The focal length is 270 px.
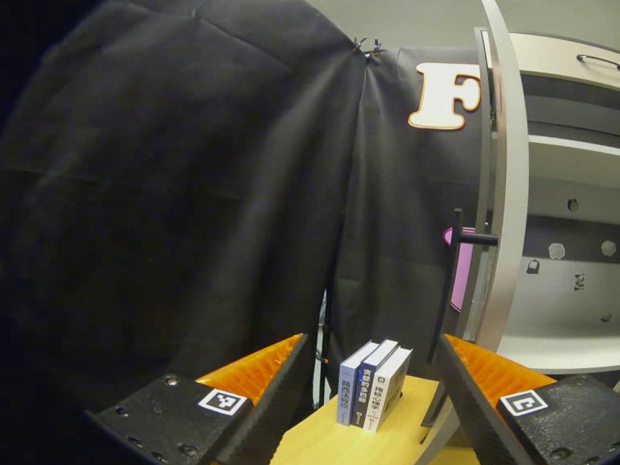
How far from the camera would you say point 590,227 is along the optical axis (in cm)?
35.4

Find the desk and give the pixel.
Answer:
(344,458)

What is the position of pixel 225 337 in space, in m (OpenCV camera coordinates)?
(-0.191, 0.246, 0.495)

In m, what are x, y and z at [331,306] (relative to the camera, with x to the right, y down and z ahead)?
(0.062, 0.272, 0.823)

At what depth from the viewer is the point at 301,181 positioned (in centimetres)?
63.5

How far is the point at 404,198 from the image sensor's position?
722mm

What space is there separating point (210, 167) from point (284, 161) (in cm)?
18.3

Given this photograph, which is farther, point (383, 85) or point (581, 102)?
point (383, 85)

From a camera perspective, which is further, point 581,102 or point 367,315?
point 367,315

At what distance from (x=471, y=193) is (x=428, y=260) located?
250 mm

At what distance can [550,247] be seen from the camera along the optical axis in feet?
1.404

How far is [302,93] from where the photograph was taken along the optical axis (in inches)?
22.96

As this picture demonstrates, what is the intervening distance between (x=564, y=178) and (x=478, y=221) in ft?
1.173

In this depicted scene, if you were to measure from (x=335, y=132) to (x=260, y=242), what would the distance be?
17.22 inches

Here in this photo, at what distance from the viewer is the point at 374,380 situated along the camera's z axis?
1.477 feet

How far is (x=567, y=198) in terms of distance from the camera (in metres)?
0.396

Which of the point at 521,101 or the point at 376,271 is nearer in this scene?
the point at 521,101

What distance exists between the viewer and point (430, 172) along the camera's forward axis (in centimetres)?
67.3
